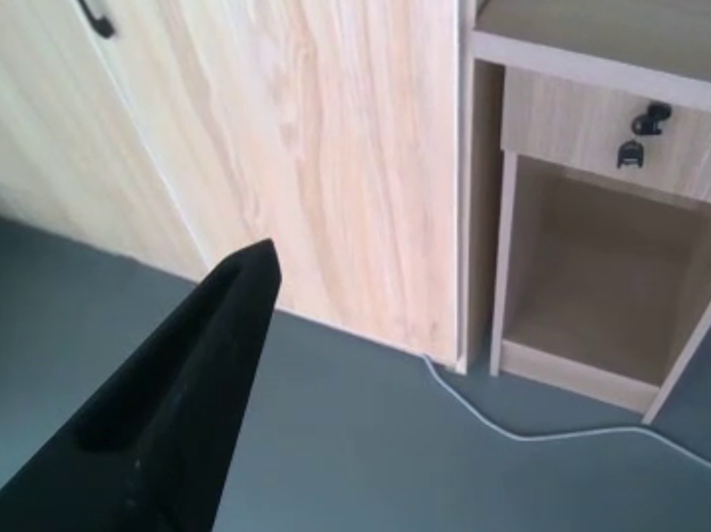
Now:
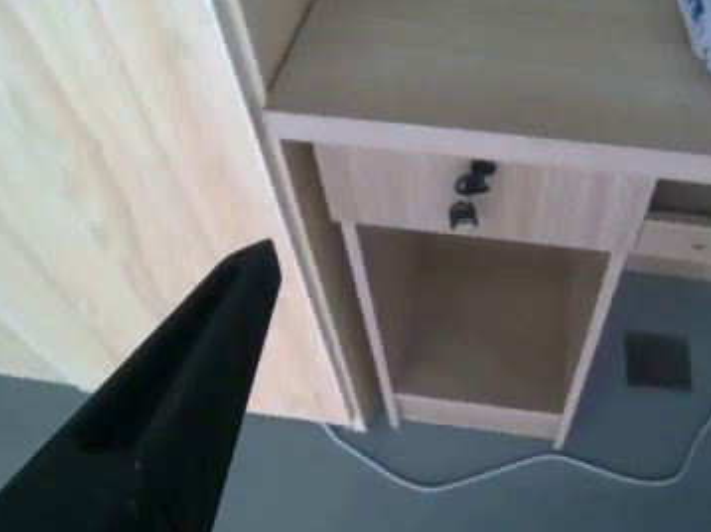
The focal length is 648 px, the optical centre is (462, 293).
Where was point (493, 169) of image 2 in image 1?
[668, 114]
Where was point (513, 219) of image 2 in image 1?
[674, 167]
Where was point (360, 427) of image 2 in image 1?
[461, 369]
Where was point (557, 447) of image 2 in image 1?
[646, 422]
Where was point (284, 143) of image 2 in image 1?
[478, 64]
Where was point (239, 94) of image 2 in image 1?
[455, 12]
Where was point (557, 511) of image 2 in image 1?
[639, 481]
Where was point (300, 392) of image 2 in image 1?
[419, 321]
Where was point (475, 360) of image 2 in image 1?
[584, 322]
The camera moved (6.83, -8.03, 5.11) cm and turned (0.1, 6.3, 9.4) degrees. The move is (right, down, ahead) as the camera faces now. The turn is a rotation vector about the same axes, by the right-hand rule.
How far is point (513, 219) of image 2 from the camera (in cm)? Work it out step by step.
In image 1: (674, 167)
Lens distortion: small
With the camera's turn undone = (674, 167) rotated by (-0.1, -6.3, -9.4) degrees = (575, 145)
Disparity in y = 145 - 219 = -74 px
Pixels from centre = 145 - 293 = -148 px
Depth = (focal length * move down - pixels from centre * move ahead) / disparity = (648 * (-8.03) - (-148) * 5.11) / (-74) = (-5203.44 - (-756.28)) / (-74) = -4447.16 / (-74) = 60.1 cm
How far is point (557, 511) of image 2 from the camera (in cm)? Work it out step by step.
In image 1: (639, 481)
Lens distortion: small
With the camera's turn undone = (639, 481) rotated by (-0.1, -6.3, -9.4) degrees = (592, 452)
Disparity in y = 452 - 511 = -59 px
Pixels from centre = 452 - 293 = 159 px
Depth = (focal length * move down - pixels from centre * move ahead) / disparity = (648 * (-8.03) - 159 * 5.11) / (-59) = (-5203.44 - 812.49) / (-59) = -6015.93 / (-59) = 102.0 cm
